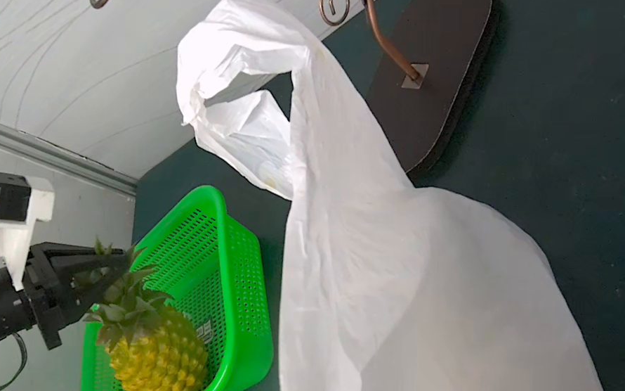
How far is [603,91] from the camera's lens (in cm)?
41.4

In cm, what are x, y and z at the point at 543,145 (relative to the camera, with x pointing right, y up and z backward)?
(19.4, 3.5, -42.9)

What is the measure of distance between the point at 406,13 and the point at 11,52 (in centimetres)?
57.4

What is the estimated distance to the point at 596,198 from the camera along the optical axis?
0.39 m

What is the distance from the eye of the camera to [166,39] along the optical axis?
0.71 m

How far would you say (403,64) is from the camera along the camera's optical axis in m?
0.52

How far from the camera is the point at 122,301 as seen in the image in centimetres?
53.4

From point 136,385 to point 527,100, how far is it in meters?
0.53

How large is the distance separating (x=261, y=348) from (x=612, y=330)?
0.35m

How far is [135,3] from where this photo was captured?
0.66 meters

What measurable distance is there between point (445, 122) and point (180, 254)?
1.365 ft

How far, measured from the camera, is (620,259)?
14.09 inches

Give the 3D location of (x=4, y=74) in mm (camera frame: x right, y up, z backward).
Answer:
(-492, 175, -745)

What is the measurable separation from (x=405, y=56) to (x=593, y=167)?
235 mm

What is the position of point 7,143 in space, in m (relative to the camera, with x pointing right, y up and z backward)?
(-0.559, 0.087, -0.840)

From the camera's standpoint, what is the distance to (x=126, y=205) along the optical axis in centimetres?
98.4

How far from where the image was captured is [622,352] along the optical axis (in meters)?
0.33
